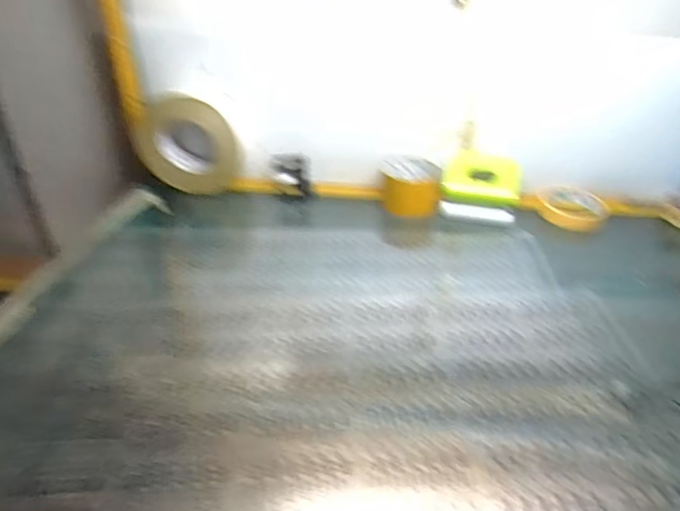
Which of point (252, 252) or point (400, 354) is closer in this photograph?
point (400, 354)

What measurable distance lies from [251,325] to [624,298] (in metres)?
0.571

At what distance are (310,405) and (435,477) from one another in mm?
117

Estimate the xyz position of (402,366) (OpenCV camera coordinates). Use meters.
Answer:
(0.059, 0.103, 0.458)

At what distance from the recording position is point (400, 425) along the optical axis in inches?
15.81

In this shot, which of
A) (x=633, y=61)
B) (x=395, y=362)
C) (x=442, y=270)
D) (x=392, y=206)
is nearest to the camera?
(x=395, y=362)

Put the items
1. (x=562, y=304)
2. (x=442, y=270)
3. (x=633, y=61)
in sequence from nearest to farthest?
1. (x=562, y=304)
2. (x=442, y=270)
3. (x=633, y=61)

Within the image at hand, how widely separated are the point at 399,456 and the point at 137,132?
58.0 centimetres

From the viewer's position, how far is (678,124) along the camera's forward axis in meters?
0.729

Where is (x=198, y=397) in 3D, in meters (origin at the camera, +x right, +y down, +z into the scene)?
(-0.119, 0.120, 0.432)

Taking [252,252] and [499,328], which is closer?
[499,328]

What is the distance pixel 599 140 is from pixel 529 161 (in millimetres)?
156

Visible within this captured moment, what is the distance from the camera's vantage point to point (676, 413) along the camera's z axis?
0.567 meters

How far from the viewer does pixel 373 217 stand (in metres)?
0.744

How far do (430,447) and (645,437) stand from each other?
333 millimetres

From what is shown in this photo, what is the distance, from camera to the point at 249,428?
1.321 ft

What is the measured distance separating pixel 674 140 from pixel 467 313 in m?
0.501

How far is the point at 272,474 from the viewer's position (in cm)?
37.0

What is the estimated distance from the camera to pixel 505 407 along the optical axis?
415 millimetres

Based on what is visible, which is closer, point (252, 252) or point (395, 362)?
point (395, 362)

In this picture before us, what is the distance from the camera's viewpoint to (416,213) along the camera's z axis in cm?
71.0

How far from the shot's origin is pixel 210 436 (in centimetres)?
39.9

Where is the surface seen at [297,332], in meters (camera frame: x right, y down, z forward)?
(-0.041, 0.077, 0.498)
